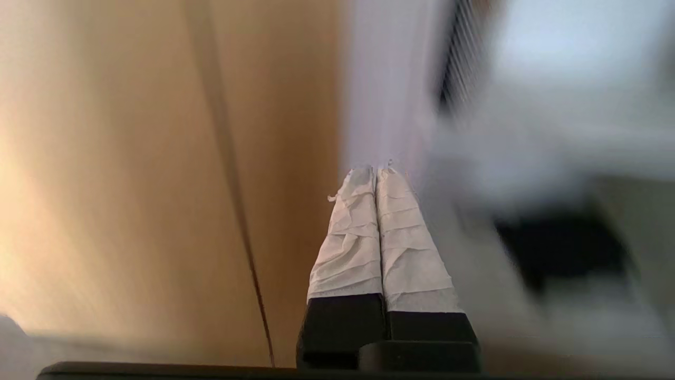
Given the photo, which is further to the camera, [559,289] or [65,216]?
[559,289]

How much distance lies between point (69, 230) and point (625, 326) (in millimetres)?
1158

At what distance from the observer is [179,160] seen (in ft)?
1.530

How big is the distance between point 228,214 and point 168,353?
0.522m

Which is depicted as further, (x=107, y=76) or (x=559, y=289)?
(x=559, y=289)

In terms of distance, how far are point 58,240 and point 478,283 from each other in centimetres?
90.7

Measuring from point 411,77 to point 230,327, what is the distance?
598 millimetres

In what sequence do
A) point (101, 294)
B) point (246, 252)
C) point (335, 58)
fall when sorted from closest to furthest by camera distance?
point (335, 58) < point (246, 252) < point (101, 294)

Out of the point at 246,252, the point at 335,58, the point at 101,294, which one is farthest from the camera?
the point at 101,294

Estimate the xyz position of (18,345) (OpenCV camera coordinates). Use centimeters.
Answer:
(-77.4, 36.4, 82.7)

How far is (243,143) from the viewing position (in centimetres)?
43.6

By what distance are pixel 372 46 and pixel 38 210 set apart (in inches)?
23.73

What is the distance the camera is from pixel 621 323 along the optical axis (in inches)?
30.50

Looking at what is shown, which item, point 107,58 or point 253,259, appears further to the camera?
point 253,259

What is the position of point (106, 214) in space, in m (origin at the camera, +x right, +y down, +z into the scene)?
(-0.376, 0.030, 0.553)

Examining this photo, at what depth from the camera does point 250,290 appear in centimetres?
62.7

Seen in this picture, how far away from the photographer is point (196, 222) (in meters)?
0.536

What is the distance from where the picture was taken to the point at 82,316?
2.541ft

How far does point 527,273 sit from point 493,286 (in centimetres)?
9.0

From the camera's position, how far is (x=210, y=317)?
70.2cm

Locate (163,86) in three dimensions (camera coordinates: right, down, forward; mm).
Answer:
(-207, -128, 404)

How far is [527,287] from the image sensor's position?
2.746 feet

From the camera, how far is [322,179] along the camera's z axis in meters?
0.454
